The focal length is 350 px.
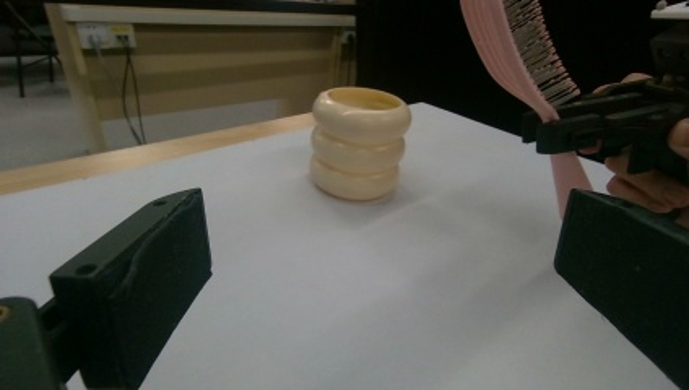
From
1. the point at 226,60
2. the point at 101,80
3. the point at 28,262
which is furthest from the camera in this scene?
the point at 226,60

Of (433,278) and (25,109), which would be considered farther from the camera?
(25,109)

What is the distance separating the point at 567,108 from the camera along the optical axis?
0.258 m

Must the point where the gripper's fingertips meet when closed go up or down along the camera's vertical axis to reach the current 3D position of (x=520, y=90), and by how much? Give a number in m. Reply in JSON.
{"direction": "up", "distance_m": 0.071}

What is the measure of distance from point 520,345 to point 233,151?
0.377 m

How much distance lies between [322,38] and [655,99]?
1795 mm

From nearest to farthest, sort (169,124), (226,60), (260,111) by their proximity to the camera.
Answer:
(226,60) < (169,124) < (260,111)

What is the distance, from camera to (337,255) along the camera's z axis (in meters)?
0.306

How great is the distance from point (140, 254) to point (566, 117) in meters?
0.290

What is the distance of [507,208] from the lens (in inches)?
15.79

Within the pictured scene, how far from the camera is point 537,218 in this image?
38.9 centimetres

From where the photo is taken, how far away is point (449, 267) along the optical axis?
0.307 m

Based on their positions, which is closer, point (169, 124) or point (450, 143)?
point (450, 143)

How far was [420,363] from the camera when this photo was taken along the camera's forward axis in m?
0.226

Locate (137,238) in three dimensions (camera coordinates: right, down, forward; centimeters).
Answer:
(-3.8, 0.8, 6.5)

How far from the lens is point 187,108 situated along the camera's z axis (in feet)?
5.117

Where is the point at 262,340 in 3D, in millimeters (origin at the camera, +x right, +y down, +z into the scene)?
(-53, 94, 228)

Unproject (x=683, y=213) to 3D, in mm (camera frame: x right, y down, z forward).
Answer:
(260, 14, 269)

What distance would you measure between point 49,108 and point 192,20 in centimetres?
162.1

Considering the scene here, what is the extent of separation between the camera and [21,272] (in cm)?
25.6

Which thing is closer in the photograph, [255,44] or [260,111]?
[255,44]

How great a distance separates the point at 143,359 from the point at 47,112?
290.0 cm

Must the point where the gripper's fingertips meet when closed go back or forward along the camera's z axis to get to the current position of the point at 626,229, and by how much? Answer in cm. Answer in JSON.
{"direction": "back", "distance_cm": 3.8}

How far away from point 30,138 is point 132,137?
93.5 cm

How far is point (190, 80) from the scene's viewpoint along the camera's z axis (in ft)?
4.967

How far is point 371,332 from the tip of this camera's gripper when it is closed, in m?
0.160

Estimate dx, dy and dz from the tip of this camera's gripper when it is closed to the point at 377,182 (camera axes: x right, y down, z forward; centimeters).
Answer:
(2.6, -1.5, 26.3)
